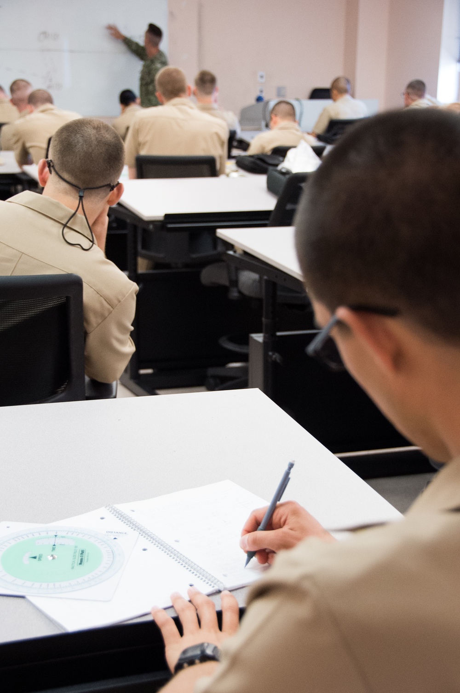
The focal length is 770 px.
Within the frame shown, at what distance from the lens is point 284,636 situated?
46cm

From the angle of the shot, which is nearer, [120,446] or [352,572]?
[352,572]

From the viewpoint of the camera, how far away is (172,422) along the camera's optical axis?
1.30 m

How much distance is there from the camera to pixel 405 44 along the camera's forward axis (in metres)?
10.4

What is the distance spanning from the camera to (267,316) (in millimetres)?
2652

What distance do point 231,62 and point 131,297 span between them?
9.02m

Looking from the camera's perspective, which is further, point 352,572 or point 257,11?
point 257,11

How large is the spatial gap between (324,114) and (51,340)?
23.6 ft

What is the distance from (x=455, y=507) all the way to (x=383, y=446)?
241 cm

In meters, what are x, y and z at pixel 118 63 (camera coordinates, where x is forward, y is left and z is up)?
(9.37, 1.36, 3.45)

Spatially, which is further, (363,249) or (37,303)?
(37,303)

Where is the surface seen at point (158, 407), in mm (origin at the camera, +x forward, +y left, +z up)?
(1366, 127, -108)

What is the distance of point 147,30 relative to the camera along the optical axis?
780 centimetres

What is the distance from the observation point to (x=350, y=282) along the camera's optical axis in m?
0.52

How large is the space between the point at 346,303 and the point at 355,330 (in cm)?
2

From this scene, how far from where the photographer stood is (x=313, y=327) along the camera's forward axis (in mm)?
3227

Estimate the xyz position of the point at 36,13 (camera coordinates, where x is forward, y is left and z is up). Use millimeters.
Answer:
(8906, 2244, 3861)

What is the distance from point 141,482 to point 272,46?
33.4 feet

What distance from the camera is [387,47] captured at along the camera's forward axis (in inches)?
426

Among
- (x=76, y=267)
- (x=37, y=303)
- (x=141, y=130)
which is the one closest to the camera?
(x=37, y=303)

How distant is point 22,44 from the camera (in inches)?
352

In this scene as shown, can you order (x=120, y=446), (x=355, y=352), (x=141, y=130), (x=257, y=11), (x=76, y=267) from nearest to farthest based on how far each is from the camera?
1. (x=355, y=352)
2. (x=120, y=446)
3. (x=76, y=267)
4. (x=141, y=130)
5. (x=257, y=11)

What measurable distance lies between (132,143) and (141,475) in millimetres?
3841
